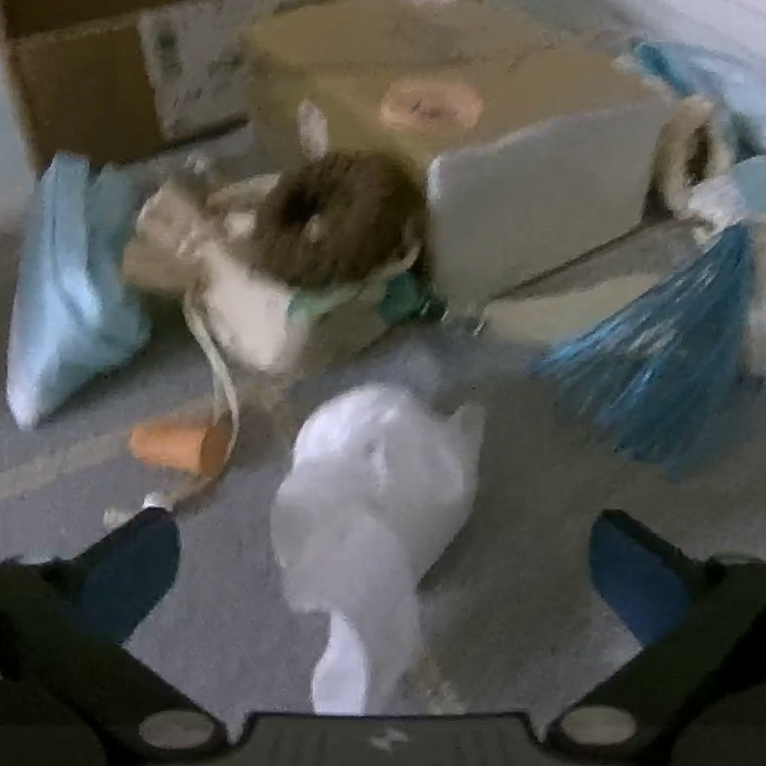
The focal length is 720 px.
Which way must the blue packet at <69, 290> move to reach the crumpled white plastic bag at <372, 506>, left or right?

Right

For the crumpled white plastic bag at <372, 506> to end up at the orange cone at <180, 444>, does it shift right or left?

Left

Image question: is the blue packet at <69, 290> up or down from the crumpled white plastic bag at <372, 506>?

Up

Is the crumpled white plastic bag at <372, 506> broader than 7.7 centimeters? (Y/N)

N

